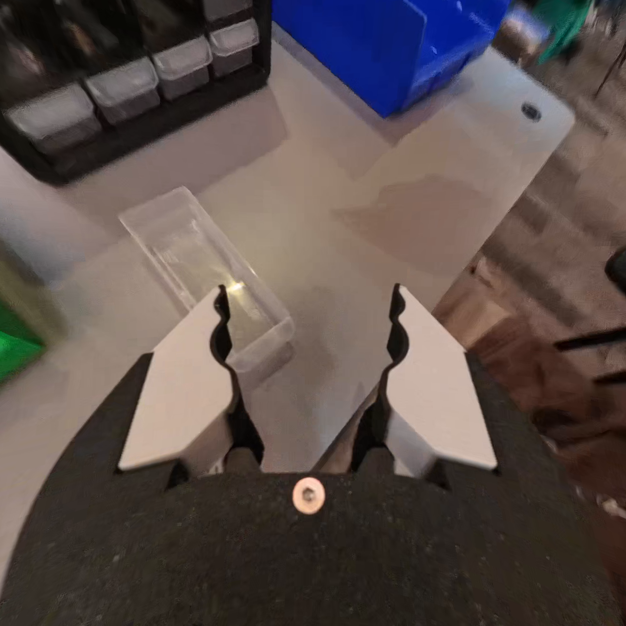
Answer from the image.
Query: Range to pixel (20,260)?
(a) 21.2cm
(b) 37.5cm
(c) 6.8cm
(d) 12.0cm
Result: a
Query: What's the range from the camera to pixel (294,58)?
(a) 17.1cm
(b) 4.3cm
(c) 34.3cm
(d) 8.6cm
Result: c
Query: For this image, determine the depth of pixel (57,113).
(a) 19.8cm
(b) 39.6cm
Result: a
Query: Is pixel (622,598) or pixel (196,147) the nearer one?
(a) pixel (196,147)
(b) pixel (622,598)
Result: b
